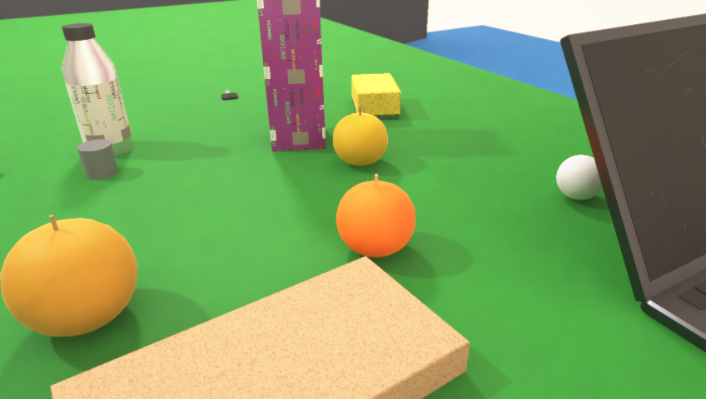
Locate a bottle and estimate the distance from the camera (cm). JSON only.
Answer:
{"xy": [94, 90], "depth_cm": 54.9}

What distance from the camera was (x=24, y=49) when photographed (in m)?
1.102

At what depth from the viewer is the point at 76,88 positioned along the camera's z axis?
546 millimetres

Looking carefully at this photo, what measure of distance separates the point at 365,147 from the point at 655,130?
261 millimetres

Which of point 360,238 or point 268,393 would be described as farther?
point 360,238

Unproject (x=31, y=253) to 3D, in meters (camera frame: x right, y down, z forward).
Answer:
(-0.191, 0.032, 0.298)

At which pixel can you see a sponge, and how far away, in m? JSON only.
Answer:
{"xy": [376, 96], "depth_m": 0.666}

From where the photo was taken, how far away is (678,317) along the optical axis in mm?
324

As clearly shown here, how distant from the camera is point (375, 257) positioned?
395 millimetres

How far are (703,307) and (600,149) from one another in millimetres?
123

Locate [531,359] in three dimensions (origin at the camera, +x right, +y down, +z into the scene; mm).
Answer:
(110, 99, 310)

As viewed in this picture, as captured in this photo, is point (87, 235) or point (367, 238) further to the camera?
point (367, 238)

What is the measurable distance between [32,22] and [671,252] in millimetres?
1623

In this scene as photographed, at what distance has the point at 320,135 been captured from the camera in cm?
59.1

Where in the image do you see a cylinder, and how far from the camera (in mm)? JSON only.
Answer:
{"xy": [97, 159], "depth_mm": 526}

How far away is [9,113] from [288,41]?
0.473m

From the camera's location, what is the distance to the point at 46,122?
692 mm

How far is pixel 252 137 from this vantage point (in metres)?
0.635

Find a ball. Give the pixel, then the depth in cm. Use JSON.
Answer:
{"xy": [579, 178], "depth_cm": 45.9}

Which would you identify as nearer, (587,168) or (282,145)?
(587,168)

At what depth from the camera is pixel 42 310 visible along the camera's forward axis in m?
0.294
